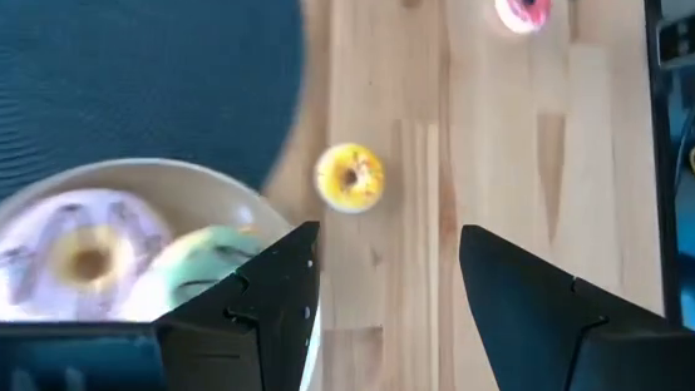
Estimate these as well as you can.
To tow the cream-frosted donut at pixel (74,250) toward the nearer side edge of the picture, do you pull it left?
yes

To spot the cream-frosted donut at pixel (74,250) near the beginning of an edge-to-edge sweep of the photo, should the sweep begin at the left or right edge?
left

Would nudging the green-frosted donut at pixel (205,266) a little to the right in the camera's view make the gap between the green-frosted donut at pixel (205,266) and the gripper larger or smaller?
smaller

